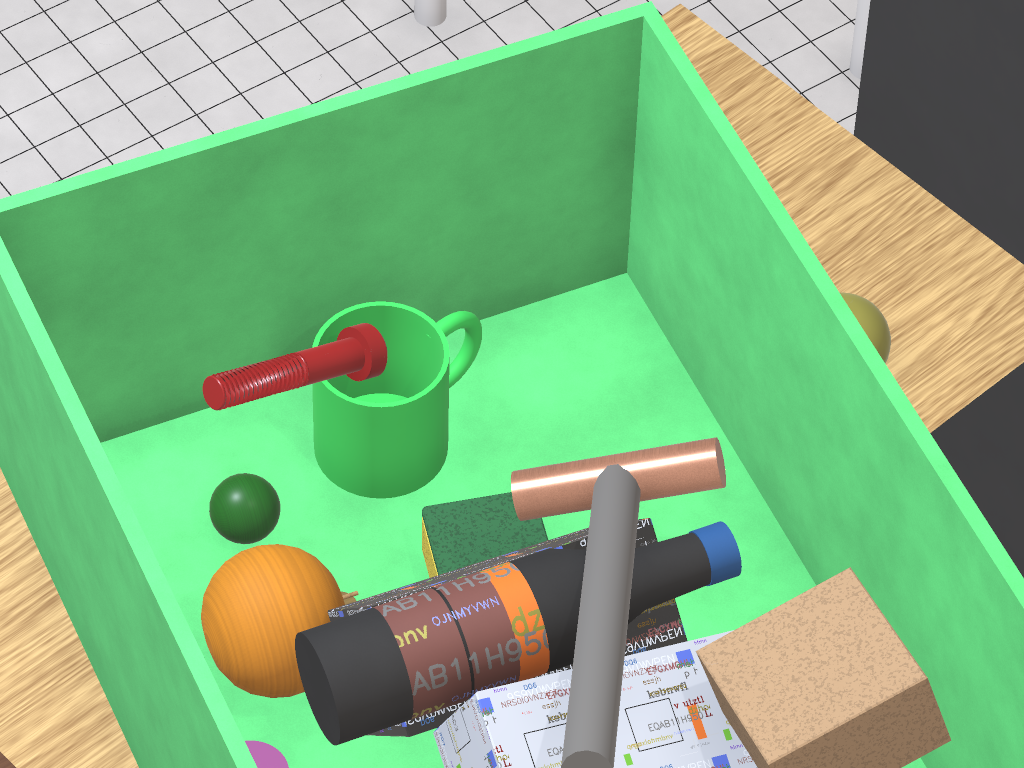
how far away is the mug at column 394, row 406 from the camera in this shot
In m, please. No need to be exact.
It's 2.3 m away.
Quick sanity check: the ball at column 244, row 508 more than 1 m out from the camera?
Yes.
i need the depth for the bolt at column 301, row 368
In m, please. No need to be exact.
The bolt at column 301, row 368 sits about 2.3 m away.
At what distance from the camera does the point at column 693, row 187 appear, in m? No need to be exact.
Somewhere near 2.3 m.
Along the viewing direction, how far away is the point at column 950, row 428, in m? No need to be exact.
Approximately 2.9 m.
